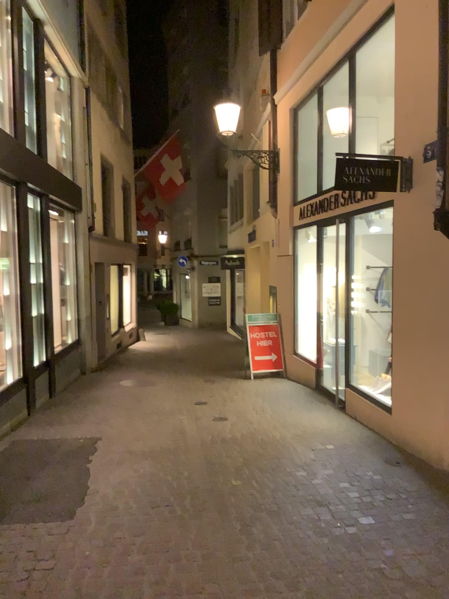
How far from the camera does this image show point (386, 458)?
4.56 meters

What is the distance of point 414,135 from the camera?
4453mm

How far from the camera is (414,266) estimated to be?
181 inches

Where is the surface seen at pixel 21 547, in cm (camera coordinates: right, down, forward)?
(-125, 157, 306)

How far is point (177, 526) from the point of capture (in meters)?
3.33

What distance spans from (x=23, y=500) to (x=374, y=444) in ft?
10.6

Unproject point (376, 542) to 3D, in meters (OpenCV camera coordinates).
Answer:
(0.93, 1.53, 3.04)

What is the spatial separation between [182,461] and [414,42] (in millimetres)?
4279

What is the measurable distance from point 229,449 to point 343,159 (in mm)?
2968

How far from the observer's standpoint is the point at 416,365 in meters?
4.61

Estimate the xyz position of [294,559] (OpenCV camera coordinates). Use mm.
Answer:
(413, 1547, 2891)

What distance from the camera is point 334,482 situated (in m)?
4.00

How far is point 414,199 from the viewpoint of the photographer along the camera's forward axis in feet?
14.9

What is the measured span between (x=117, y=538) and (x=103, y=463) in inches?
54.8

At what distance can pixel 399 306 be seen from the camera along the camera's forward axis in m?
4.76

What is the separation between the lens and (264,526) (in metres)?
3.29
